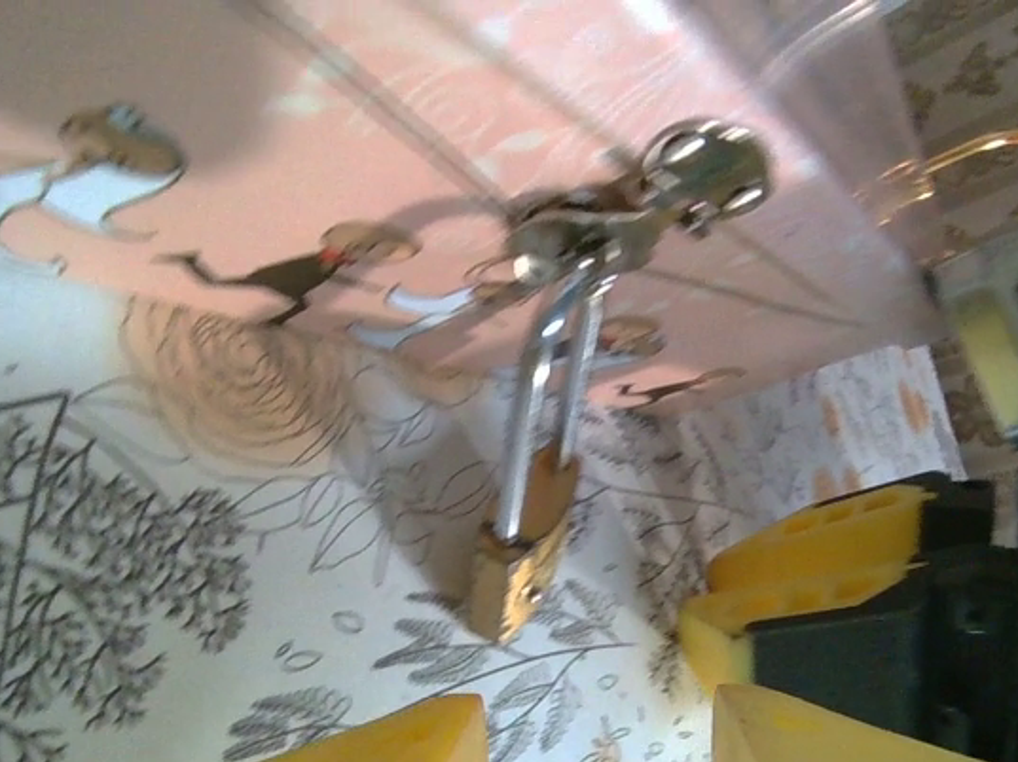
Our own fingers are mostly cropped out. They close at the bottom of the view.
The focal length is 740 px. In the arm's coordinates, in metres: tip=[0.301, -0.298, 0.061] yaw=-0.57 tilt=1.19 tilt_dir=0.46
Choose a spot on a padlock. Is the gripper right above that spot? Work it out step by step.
Padlock: pixel (509, 565)
Where the gripper would land: (375, 749)
Gap right in the picture: about 0.004 m
Gap up in the picture: about 0.027 m
Picture right, in the arm's axes = (cos(yaw), sin(yaw)) = (cos(-0.57), sin(-0.57)) = (0.842, -0.540)
Picture up, in the arm's axes = (-sin(yaw), cos(yaw)) = (0.540, 0.842)
Move = gap right * picture right + gap up * picture up = 0.004 * (0.842, -0.540) + 0.027 * (0.540, 0.842) = (0.018, 0.021) m
Goal = tip + move = (0.301, -0.298) + (0.018, 0.021) = (0.319, -0.277) m
Length of the move = sqrt(0.018^2 + 0.021^2) = 0.028 m
Lined up (within 0.02 m)? 0.028 >= 0.02, so no
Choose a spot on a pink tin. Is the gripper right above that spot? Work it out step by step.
Pink tin: pixel (260, 114)
Where the gripper would land: (375, 749)
Gap right in the picture: about -0.060 m
Gap up in the picture: about 0.052 m
Picture right, in the arm's axes = (cos(yaw), sin(yaw)) = (cos(-0.57), sin(-0.57)) = (0.842, -0.540)
Picture up, in the arm's axes = (-sin(yaw), cos(yaw)) = (0.540, 0.842)
Move = gap right * picture right + gap up * picture up = -0.060 * (0.842, -0.540) + 0.052 * (0.540, 0.842) = (-0.022, 0.076) m
Goal = tip + move = (0.301, -0.298) + (-0.022, 0.076) = (0.279, -0.222) m
Length of the move = sqrt((-0.022)^2 + 0.076^2) = 0.079 m
Lined up (within 0.02 m)? 0.079 >= 0.02, so no
